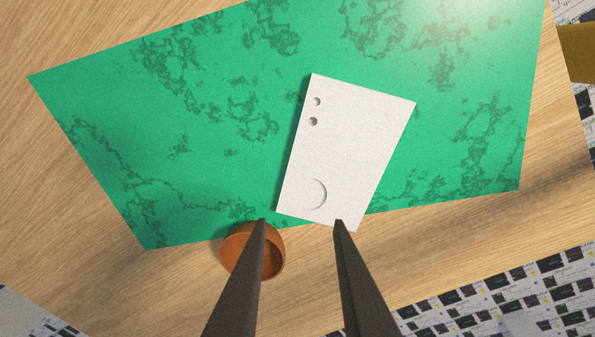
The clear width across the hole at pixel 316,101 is 0.9 cm.
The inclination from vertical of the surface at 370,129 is 90 deg.
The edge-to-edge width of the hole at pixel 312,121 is 1.1 cm.
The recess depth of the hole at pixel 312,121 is 1.1 cm.
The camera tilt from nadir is 26 deg.
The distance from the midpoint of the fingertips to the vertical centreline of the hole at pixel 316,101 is 4.0 cm.
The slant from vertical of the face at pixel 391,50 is 90 deg.
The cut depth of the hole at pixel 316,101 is 0.6 cm.
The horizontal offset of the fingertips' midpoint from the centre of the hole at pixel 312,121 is 1.7 cm.
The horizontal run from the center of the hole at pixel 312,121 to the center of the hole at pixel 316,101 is 2.2 cm.
